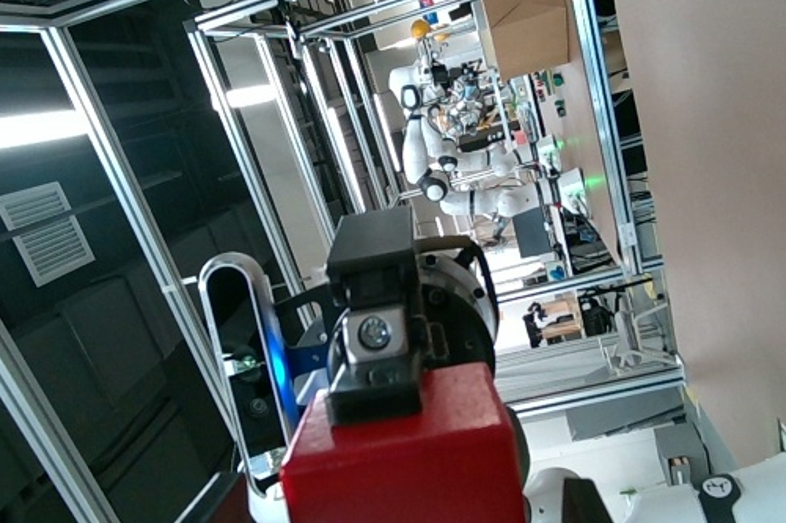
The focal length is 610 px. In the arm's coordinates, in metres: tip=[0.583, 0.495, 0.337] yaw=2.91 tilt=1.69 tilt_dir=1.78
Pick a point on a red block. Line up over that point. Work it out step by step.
Red block: at (407, 515)
Spot straight below the gripper: (506, 475)
Gap right in the image ~ -0.002 m
Gap up in the image ~ 0.008 m (as if seen from straight overhead; perspective puts the point's pixel below the landing spot)
Image right, in the arm's axes = (cos(yaw), sin(yaw)) = (cos(2.91), sin(2.91)) = (-0.973, 0.230)
Image up, in the arm's axes = (-sin(yaw), cos(yaw)) = (-0.230, -0.973)
Move = gap right * image right + gap up * image up = -0.002 * (-0.973, 0.230) + 0.008 * (-0.230, -0.973) = (0.000, -0.008) m
Goal = tip + move = (0.583, 0.495) + (0.000, -0.008) = (0.583, 0.487) m
Distance to move = sqrt(0.000**2 + (-0.008)**2) = 0.008 m
Lined up to begin with (within 0.02 m)? 0.008 < 0.02, so yes
